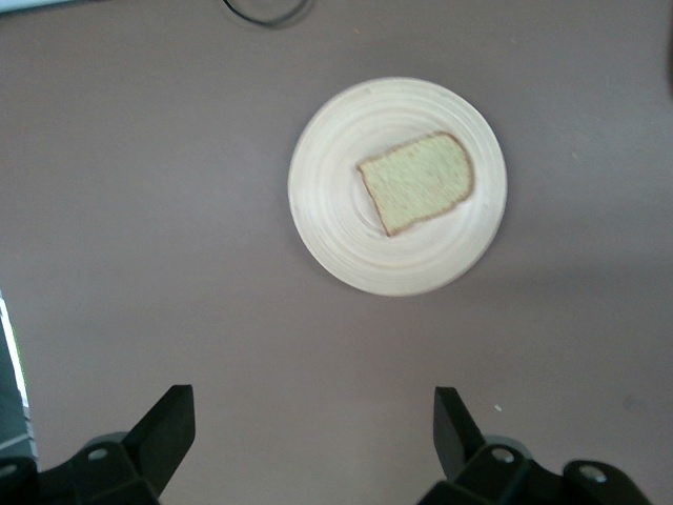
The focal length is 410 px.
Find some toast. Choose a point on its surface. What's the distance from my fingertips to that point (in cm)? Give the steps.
Where the fingertips would meet: pixel (314, 411), depth ≈ 16.4 cm
Toast: pixel (417, 181), depth ≈ 57.7 cm
Forward = object depth - fingertip depth = 57.7 - 16.4 = 41.3 cm
Right of the fingertips ≈ 12.1 cm
Down from the fingertips ≈ -16.9 cm
Straight-line distance = sqrt(forward^2 + right^2 + down^2) = sqrt(41.3^2 + 12.1^2 + (-16.9)^2) = 46.2 cm
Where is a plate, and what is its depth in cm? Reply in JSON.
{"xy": [358, 255], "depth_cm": 61.6}
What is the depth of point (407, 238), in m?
0.609
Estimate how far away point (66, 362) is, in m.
0.731
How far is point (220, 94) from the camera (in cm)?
62.6
